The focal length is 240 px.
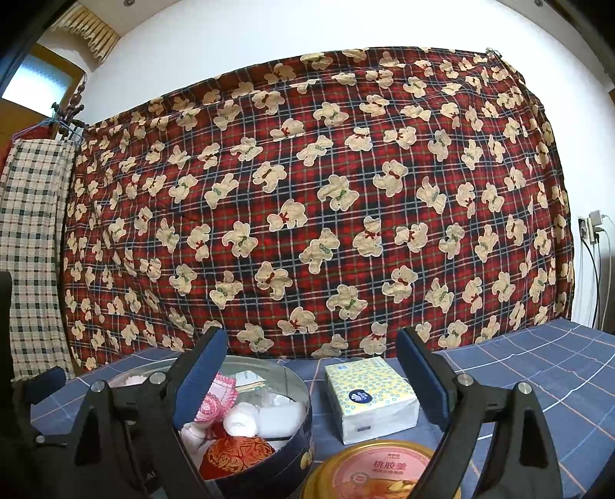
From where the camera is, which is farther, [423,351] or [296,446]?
[296,446]

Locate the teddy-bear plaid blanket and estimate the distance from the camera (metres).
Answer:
(326, 192), 0.431 metres

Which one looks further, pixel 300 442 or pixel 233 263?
pixel 233 263

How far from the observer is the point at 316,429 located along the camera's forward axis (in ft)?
0.787

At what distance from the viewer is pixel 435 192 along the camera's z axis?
1.397 feet

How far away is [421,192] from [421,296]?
0.210 metres

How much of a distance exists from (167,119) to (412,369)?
709mm

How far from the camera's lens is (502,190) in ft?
1.355

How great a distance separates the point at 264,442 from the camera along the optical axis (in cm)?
17.3

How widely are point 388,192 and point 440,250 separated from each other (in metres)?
0.158

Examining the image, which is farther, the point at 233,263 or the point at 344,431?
the point at 233,263

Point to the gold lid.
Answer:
[380,472]

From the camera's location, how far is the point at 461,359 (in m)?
0.368

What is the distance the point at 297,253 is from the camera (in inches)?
17.26

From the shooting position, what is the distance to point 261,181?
44.1 cm

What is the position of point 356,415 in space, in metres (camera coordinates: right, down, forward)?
(0.047, 0.156, 0.204)

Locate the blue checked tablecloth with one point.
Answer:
[538,368]

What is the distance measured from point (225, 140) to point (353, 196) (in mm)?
327

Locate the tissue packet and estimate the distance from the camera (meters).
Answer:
(371,395), 0.227 meters

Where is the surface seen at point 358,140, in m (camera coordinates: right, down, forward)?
(0.099, -0.256, 0.431)

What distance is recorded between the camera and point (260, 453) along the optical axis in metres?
0.152
